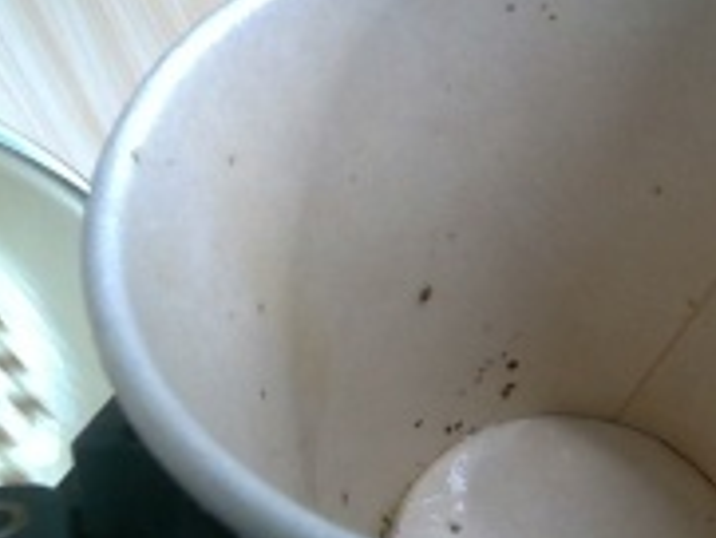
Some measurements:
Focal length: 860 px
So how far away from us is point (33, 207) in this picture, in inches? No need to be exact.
9
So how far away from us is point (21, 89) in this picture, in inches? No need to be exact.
15
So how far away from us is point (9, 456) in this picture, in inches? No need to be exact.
8
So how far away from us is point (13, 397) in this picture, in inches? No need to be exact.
8
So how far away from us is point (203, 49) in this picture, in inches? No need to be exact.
3
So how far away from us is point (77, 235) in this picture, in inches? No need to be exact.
9
